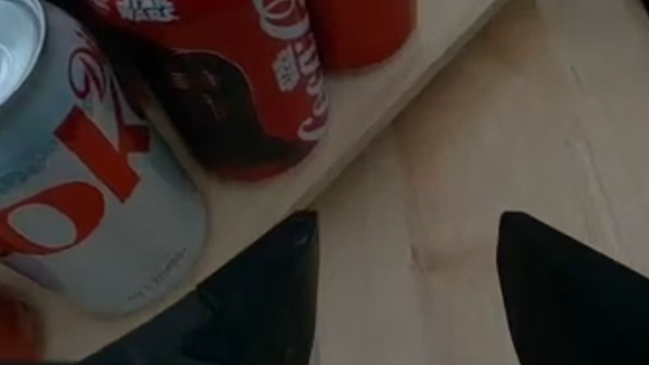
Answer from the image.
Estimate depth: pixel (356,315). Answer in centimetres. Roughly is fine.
It's roughly 28 centimetres from the lens.
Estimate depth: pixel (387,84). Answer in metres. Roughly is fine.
0.26 metres from the camera.
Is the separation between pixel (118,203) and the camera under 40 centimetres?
yes
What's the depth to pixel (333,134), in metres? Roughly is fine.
Close to 0.25 metres.
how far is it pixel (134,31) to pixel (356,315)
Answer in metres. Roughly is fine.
~0.16 metres
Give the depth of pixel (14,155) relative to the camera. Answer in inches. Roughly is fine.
Approximately 6 inches.
